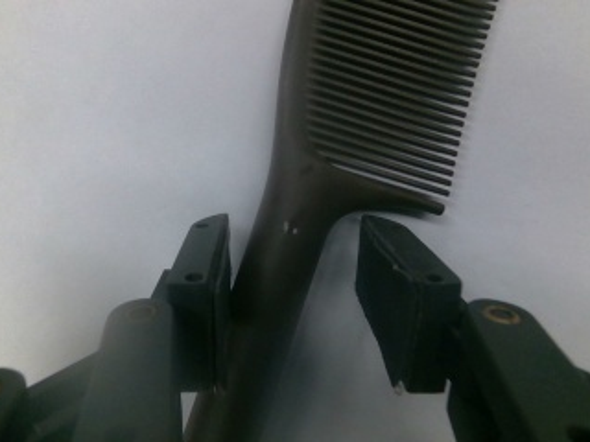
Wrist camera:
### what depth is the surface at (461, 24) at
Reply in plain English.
0.111m from the camera.

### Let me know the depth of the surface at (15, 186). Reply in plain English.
I'd estimate 0.117m.

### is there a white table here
yes

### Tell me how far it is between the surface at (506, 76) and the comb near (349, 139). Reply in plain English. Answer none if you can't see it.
~0.046m

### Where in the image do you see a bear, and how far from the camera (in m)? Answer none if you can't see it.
none

